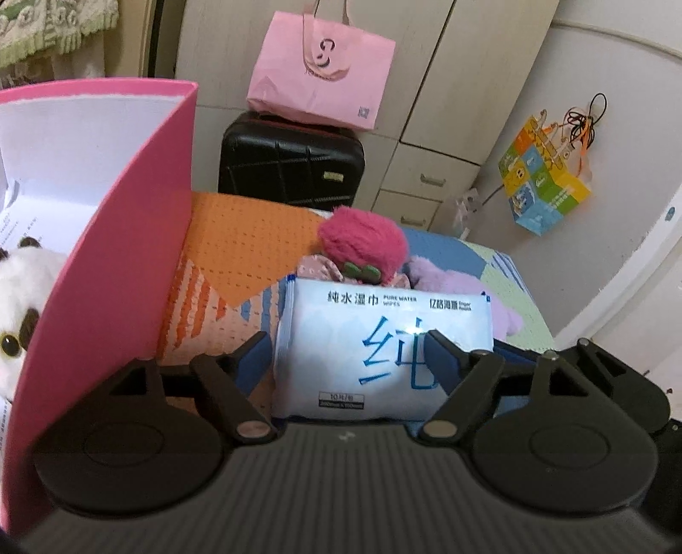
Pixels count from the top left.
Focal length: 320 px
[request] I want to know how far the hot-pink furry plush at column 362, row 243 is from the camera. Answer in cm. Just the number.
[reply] 19.2
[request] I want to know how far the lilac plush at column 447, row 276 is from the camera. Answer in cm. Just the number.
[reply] 21.9
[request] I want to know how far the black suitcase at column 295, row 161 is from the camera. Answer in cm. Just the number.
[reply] 70.3
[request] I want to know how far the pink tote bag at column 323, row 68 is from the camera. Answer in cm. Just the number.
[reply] 64.8
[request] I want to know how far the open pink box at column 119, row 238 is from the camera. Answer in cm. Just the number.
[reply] 8.7
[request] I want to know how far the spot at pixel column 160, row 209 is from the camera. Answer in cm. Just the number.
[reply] 13.5
